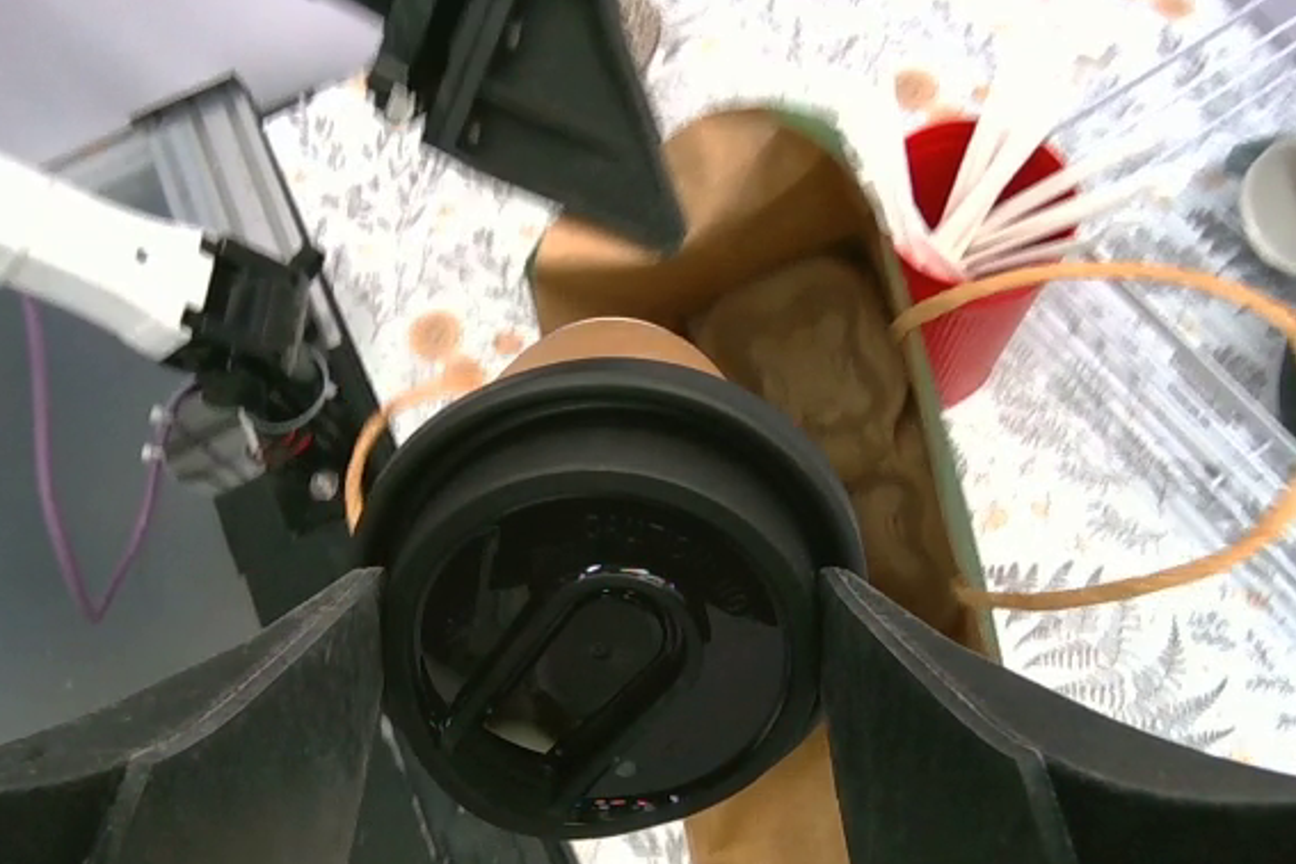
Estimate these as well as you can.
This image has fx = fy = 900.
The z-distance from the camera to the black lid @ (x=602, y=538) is 5.3 inches.
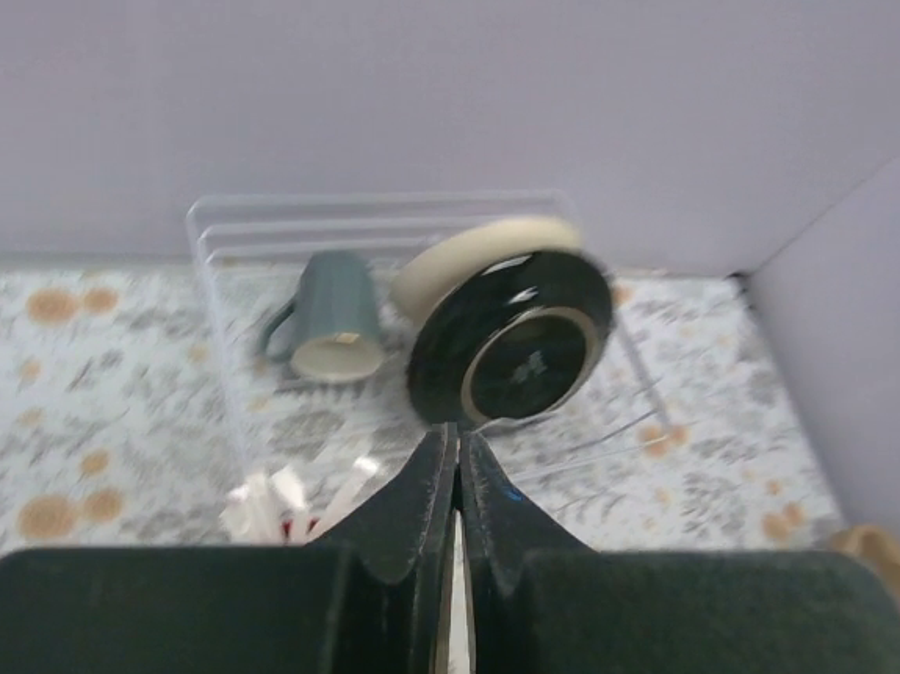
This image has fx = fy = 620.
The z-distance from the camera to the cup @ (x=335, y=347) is 23.0 inches.
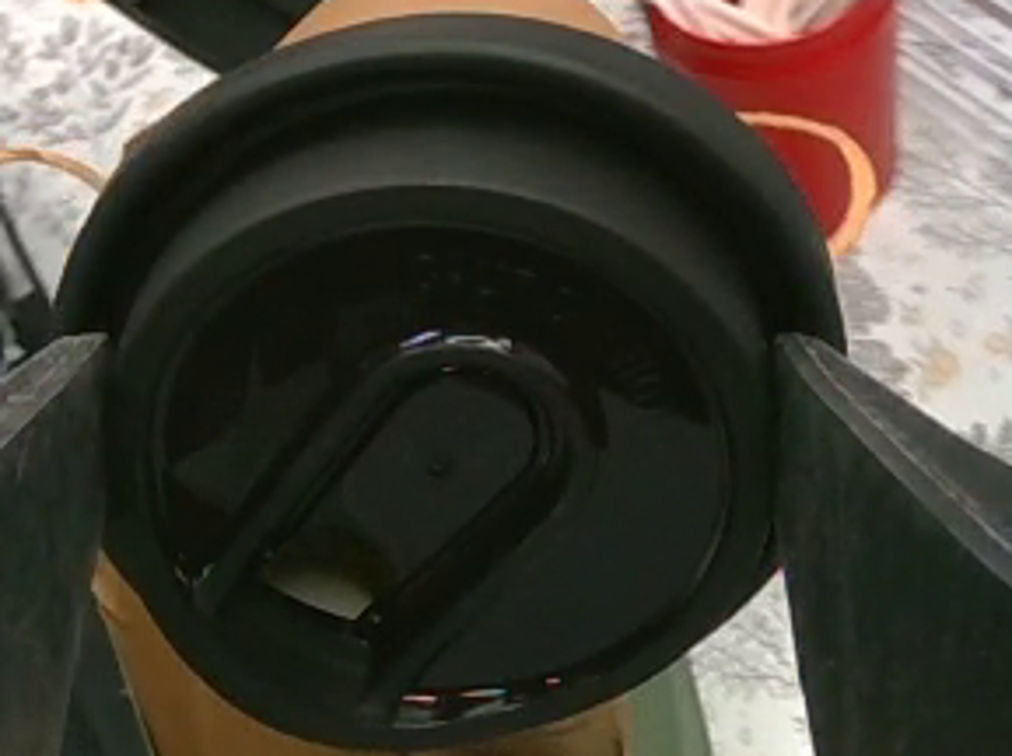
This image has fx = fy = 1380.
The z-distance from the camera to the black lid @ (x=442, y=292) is 5.3 inches.
